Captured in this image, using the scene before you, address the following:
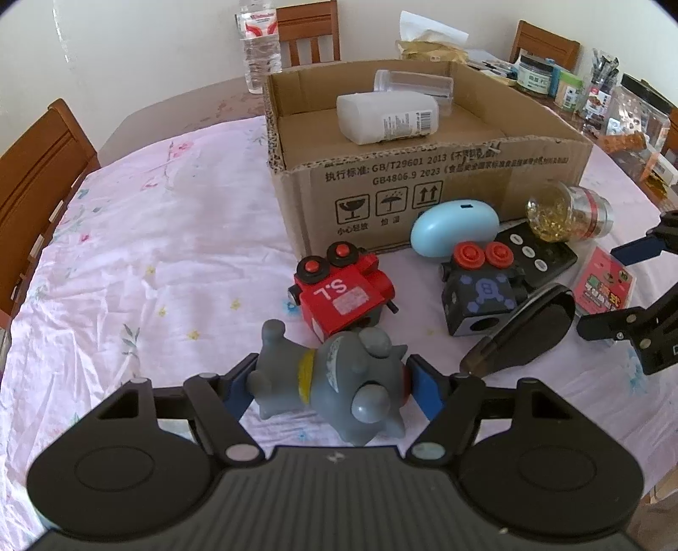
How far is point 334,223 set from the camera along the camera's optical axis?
18.4 cm

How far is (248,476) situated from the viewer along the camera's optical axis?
5.1 centimetres

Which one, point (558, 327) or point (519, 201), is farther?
point (519, 201)

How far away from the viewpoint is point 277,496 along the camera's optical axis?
0.152ft

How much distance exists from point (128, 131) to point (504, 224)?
0.616 metres

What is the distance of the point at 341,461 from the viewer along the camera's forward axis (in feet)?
0.188

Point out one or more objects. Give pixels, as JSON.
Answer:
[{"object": "bench", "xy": [53, 169]}]

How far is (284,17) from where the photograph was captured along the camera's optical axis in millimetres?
849

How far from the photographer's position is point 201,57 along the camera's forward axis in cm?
92.1

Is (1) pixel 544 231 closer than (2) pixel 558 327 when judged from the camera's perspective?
No

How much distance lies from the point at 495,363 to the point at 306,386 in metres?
0.096

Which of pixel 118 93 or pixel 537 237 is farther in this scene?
pixel 118 93

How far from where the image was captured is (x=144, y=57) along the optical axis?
2.718 ft

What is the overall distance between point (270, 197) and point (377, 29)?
1.255 m

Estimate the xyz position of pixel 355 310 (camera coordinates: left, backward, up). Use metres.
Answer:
(-0.010, -0.159, -0.013)

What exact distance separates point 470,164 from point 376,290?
98mm

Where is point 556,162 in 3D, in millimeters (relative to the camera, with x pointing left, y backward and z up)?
(-166, -181, 92)

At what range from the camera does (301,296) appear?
165 mm
